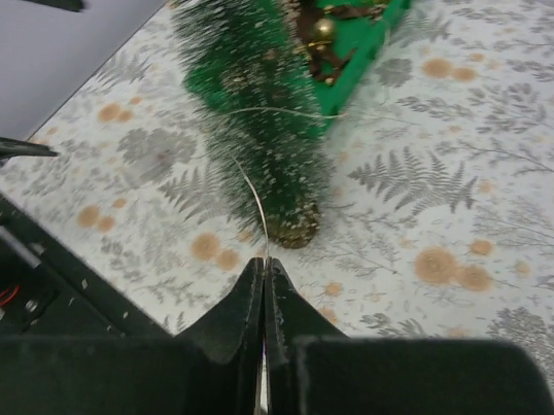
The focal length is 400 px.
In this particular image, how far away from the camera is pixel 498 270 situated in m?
0.443

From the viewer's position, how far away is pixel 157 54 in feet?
2.589

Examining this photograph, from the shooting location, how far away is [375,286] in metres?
0.465

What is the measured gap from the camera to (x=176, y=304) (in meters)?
0.512

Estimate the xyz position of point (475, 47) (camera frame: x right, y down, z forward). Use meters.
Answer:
(0.295, -0.238, 0.606)

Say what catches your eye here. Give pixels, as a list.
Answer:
- thin pale wire (258,204)

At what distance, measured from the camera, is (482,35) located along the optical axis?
24.23 inches

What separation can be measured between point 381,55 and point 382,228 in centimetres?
30.6

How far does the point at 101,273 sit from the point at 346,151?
38.6 cm

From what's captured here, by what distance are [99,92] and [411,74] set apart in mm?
571

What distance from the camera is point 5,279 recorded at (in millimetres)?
566

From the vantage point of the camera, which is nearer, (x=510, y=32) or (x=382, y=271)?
(x=382, y=271)

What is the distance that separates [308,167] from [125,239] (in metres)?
0.319

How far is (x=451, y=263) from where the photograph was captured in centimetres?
45.8

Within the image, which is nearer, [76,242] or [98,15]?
[76,242]

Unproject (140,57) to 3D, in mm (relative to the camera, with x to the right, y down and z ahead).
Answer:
(-272, -299, 799)

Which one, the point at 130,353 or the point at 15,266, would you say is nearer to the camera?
the point at 130,353

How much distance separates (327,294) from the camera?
0.474 meters
